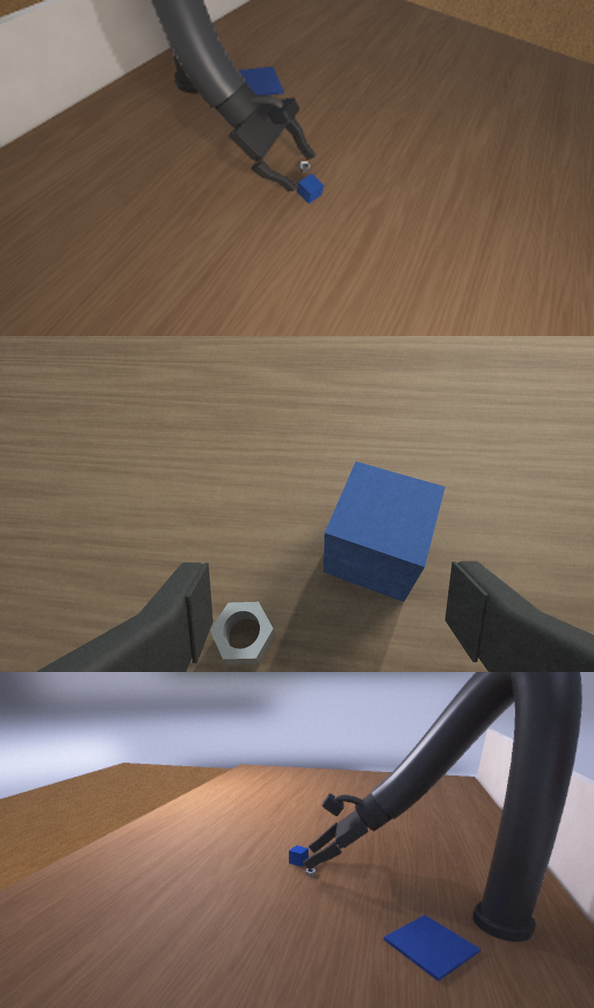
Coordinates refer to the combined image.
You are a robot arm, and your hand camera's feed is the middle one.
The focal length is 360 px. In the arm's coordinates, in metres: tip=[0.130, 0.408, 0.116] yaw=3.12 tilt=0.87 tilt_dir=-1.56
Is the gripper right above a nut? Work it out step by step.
Nut: pixel (229, 621)
Spot straight below the gripper: (327, 615)
Error right in the image ≈ -0.036 m
Error up in the image ≈ -0.004 m
Image right, in the arm's axes = (cos(yaw), sin(yaw)) = (cos(3.12), sin(3.12)) = (-1.000, 0.022)
Image up, in the arm's axes = (-sin(yaw), cos(yaw)) = (-0.022, -1.000)
Move = error right × image right + error up × image up = -0.036 × (-1.000, 0.022) + (-0.004) × (-0.022, -1.000) = (0.036, 0.003) m
Goal = tip + move = (0.130, 0.408) + (0.036, 0.003) = (0.166, 0.411) m
Distance to move = √(0.036² + 0.003²) = 0.036 m
Lined up (within 0.02 m)? 0.036 ≥ 0.02, so no
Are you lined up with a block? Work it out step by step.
Block: pixel (382, 530)
Spot straight below the gripper: (327, 615)
Error right in the image ≈ 0.018 m
Error up in the image ≈ 0.018 m
Image right, in the arm's axes = (cos(yaw), sin(yaw)) = (cos(3.12), sin(3.12)) = (-1.000, 0.022)
Image up, in the arm's axes = (-sin(yaw), cos(yaw)) = (-0.022, -1.000)
Move = error right × image right + error up × image up = 0.018 × (-1.000, 0.022) + 0.018 × (-0.022, -1.000) = (-0.018, -0.018) m
Goal = tip + move = (0.130, 0.408) + (-0.018, -0.018) = (0.112, 0.390) m
Distance to move = √((-0.018)² + (-0.018)²) = 0.025 m
Lined up (within 0.02 m)? 0.025 ≥ 0.02, so no
